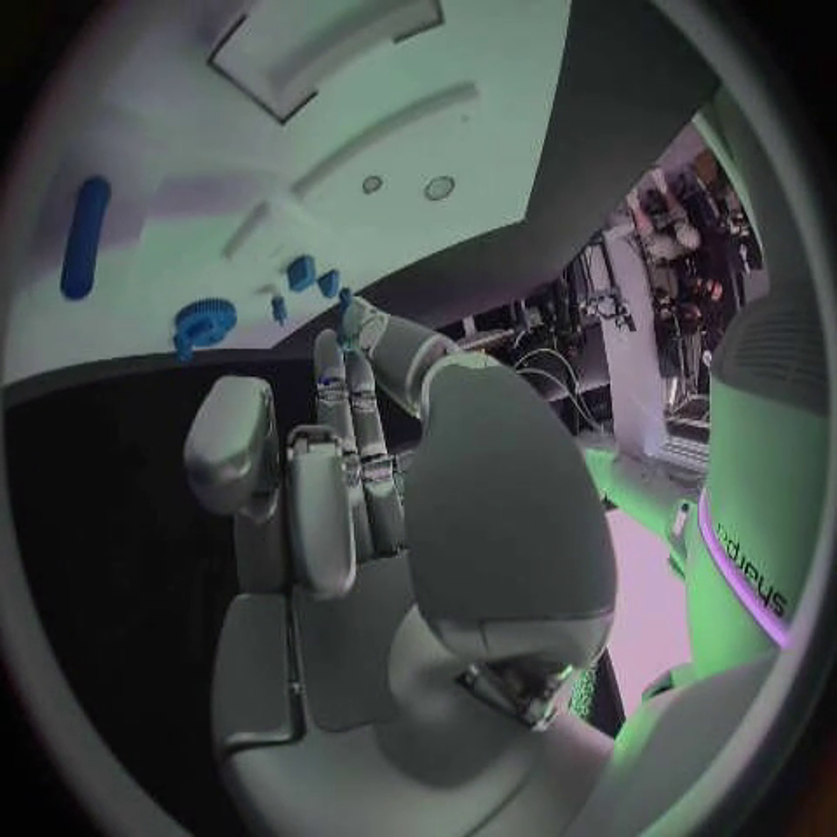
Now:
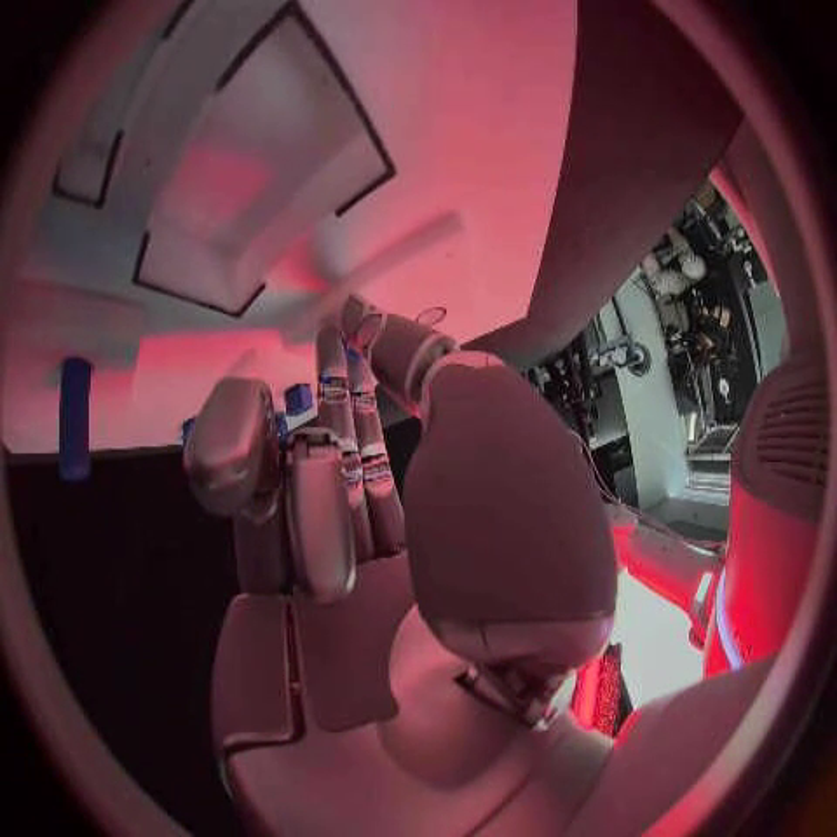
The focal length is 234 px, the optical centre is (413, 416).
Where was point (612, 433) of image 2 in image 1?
[596, 380]
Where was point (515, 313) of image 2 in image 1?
[510, 219]
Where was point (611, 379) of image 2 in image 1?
[596, 330]
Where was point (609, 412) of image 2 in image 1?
[593, 360]
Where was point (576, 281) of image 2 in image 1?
[568, 198]
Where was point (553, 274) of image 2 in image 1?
[548, 184]
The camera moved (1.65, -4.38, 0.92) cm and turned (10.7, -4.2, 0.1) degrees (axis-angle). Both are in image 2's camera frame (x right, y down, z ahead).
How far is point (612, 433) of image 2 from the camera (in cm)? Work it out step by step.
In image 1: (596, 380)
Lens distortion: too large to triangulate
Estimated depth: about 124.0 cm
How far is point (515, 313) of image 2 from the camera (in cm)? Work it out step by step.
In image 1: (510, 219)
Lens distortion: too large to triangulate
Estimated depth: about 20.9 cm
